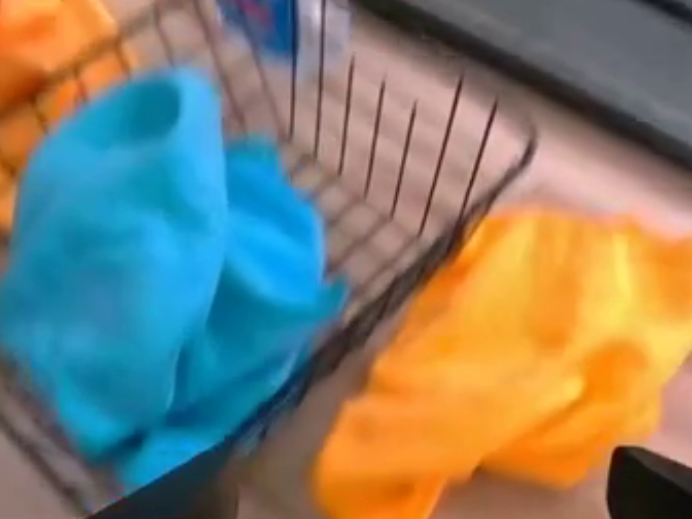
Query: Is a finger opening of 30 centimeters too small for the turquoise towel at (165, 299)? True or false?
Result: False.
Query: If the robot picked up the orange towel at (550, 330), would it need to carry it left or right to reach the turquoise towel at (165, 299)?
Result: Left.
